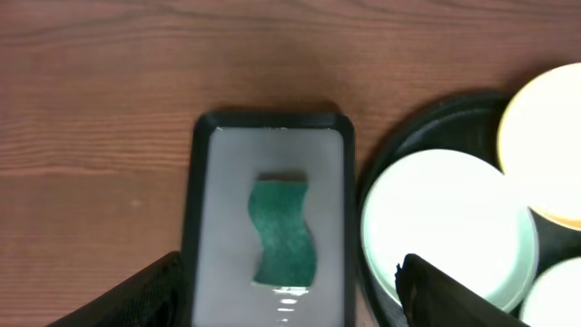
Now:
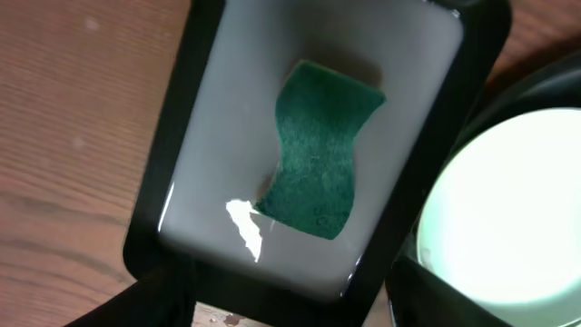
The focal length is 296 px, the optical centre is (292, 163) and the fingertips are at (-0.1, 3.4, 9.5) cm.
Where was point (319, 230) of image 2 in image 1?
[298, 281]
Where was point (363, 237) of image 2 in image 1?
[339, 284]
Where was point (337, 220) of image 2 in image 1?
[309, 271]
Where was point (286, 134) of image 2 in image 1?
[259, 226]
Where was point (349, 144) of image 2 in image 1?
[299, 219]
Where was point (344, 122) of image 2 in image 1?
[290, 206]
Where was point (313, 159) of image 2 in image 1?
[279, 236]
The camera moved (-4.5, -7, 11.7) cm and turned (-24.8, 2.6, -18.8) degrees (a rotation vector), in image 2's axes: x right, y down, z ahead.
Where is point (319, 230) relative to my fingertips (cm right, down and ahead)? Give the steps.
Same point in image 1: (298, 281)
Lens distortion: small
With the camera's turn undone = (298, 281) rotated by (24.8, -2.6, 18.8) degrees = (269, 143)
Disparity in y = 143 - 230 = -87 px
Pixels from centre = 143 - 163 = -20 px
Depth = (focal length * move down - pixels from centre * move ahead) / disparity = (296 * (-7) - (-20) * 11.7) / (-87) = (-2072 - (-234)) / (-87) = -1838 / (-87) = 21.1 cm
Right of the camera = (x - centre x) * depth / focal length = (319 - 292) * 21.1 / 296 = 1.9 cm
Down from the camera = (y - centre y) * depth / focal length = (230 - 163) * 21.1 / 296 = 4.8 cm
From the fingertips = (right, down, depth) - fingertips = (1.9, 4.8, 21.1) - (-0.1, 3.4, 9.5) = (2.0, 1.4, 11.6) cm
Is that point where the fingertips would close? no
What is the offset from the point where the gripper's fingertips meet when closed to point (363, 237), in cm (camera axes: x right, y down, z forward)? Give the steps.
Same point in image 1: (339, 284)
Lens distortion: small
With the camera's turn undone = (339, 284) rotated by (24.8, -2.6, 18.8) degrees = (304, 157)
Disparity in y = 157 - 237 = -80 px
Pixels from centre = 157 - 163 = -6 px
Depth = (focal length * move down - pixels from centre * move ahead) / disparity = (296 * (-7) - (-6) * 11.7) / (-80) = (-2072 - (-70.2)) / (-80) = -2001.8 / (-80) = 25.0 cm
Right of the camera = (x - centre x) * depth / focal length = (363 - 292) * 25.0 / 296 = 6.0 cm
Down from the camera = (y - centre y) * depth / focal length = (237 - 163) * 25.0 / 296 = 6.2 cm
From the fingertips = (right, down, depth) - fingertips = (6.0, 6.2, 25.0) - (-0.1, 3.4, 9.5) = (6.1, 2.8, 15.5) cm
Is that point where the fingertips would close? no
